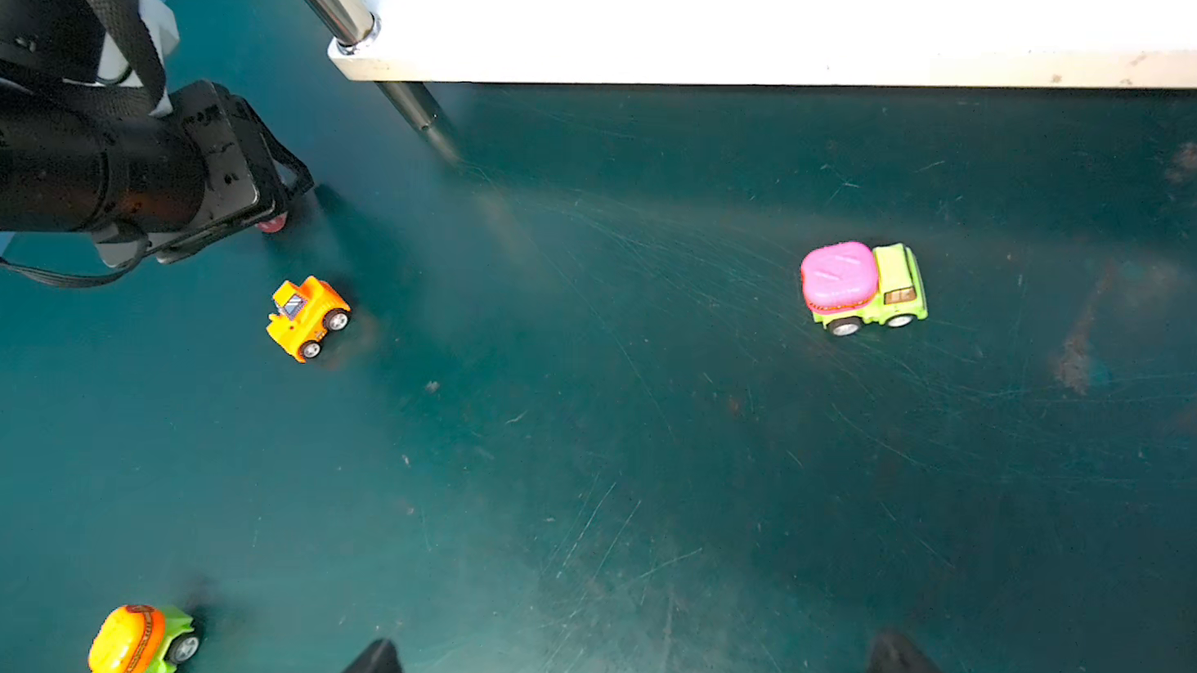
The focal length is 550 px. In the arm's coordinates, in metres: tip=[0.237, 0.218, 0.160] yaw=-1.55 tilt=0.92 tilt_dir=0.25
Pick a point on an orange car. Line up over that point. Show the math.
Orange car: at (312, 311)
Going straight down, the gripper lands at: (719, 632)
Gap right in the picture ≈ -0.223 m
Gap up in the picture ≈ 0.161 m
Picture right, in the arm's axes = (cos(yaw), sin(yaw)) = (cos(-1.55), sin(-1.55)) = (0.021, -1.000)
Picture up, in the arm's axes = (-sin(yaw), cos(yaw)) = (1.000, 0.021)
Move = gap right * picture right + gap up * picture up = -0.223 * (0.021, -1.000) + 0.161 * (1.000, 0.021) = (0.156, 0.226) m
Goal = tip + move = (0.237, 0.218) + (0.156, 0.226) = (0.393, 0.444) m
Length of the move = sqrt(0.156^2 + 0.226^2) = 0.275 m
Lined up already (within 0.02 m)? 0.275 >= 0.02, so no
